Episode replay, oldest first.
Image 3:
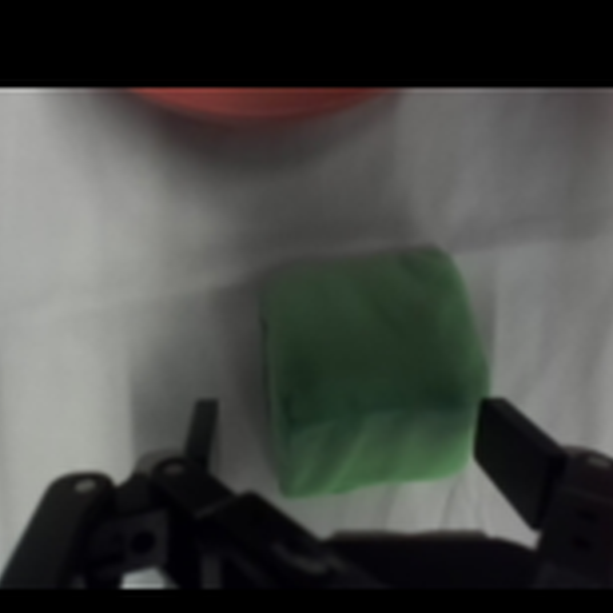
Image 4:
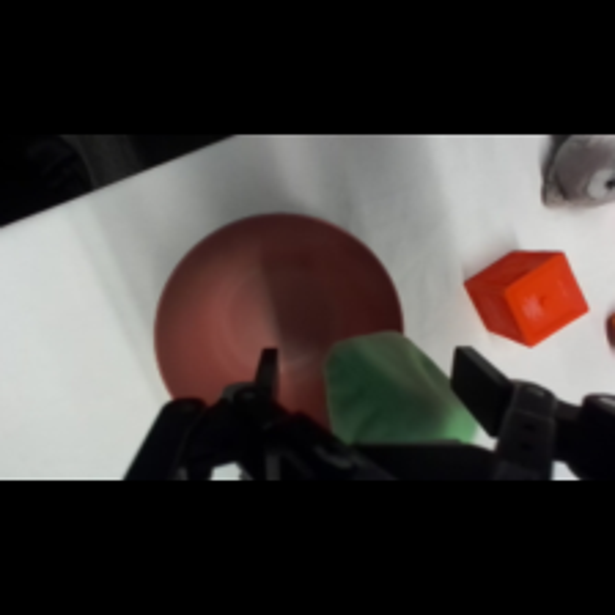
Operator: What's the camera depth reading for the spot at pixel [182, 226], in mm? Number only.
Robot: 269
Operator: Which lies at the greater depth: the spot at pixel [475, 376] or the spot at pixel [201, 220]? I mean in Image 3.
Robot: spot at pixel [201, 220]
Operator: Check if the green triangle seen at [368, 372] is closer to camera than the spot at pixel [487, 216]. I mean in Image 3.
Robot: yes
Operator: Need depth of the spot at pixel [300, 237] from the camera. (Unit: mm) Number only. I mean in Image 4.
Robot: 247
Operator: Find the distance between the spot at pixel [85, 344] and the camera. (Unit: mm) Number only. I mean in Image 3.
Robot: 199
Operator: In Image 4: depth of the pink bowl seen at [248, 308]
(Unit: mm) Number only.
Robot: 284
